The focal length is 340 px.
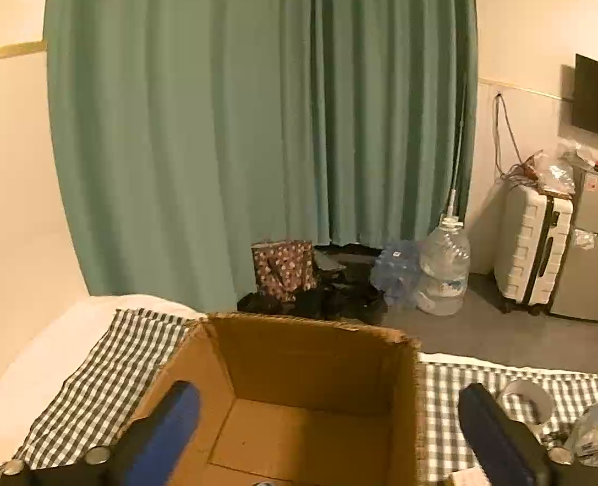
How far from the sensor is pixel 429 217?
1.880 m

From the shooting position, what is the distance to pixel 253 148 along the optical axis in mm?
1395

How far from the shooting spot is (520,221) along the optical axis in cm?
129.6

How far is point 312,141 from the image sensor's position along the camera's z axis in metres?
1.894

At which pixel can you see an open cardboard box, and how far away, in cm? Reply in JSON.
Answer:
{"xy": [308, 349], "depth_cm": 32.1}

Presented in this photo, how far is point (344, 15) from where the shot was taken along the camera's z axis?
1.607 metres

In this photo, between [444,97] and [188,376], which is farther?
[444,97]

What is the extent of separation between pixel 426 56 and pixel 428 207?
0.876 m

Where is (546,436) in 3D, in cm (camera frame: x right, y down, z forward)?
(30.2, 22.6, 27.9)

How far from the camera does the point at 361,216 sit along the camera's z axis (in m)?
2.032

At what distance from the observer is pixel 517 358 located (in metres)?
1.160

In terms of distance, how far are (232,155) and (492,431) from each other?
49.19 inches

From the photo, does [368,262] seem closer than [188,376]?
No

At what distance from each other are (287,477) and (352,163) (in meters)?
1.827

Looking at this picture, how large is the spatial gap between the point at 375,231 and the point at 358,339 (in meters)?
1.788

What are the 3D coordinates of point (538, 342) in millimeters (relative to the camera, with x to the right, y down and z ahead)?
(1104, 424, 1225)

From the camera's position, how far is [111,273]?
0.792m
